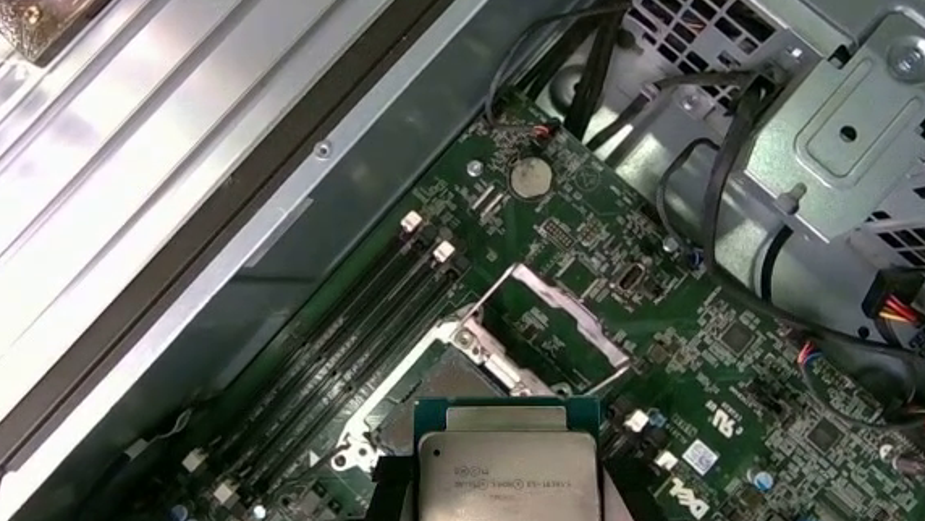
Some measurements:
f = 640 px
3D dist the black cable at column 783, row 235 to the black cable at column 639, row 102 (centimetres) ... 9.6
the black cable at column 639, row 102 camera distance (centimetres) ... 32.9
